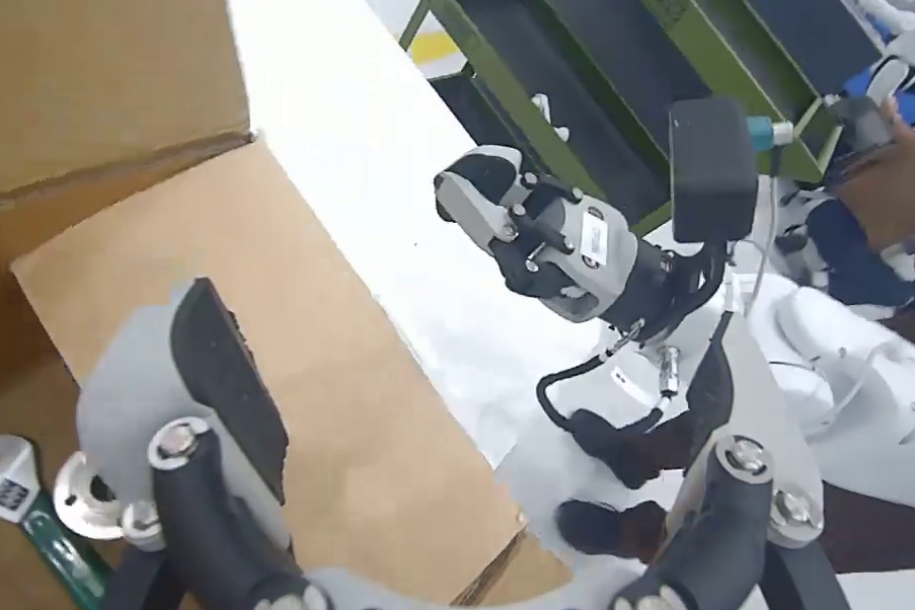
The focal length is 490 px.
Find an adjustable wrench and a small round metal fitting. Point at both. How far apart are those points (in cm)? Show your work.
Adjustable wrench: pixel (17, 505), depth ≈ 24.2 cm
Small round metal fitting: pixel (81, 497), depth ≈ 25.6 cm
Gap across the image ≈ 2.7 cm
Depth gap = 25.6 - 24.2 = 1.4 cm
Distance = √(gap across the image² + depth gap²) = √(2.7² + 1.4²) = 3.0 cm
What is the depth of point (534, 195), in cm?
28.9
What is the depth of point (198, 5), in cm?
19.8
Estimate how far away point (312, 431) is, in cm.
20.7
